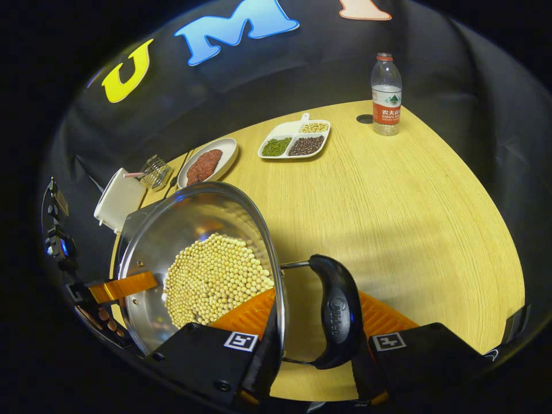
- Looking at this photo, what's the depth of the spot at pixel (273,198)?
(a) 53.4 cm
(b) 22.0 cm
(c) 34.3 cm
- (c) 34.3 cm
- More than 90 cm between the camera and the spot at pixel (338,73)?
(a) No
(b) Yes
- (a) No
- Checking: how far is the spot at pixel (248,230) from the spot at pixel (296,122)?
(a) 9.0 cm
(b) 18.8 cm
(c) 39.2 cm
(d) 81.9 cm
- (c) 39.2 cm
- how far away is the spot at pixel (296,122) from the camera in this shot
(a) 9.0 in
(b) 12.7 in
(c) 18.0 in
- (c) 18.0 in
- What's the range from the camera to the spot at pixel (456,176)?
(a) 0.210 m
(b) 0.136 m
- (a) 0.210 m
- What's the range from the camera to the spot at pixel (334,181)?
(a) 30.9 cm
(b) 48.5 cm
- (a) 30.9 cm
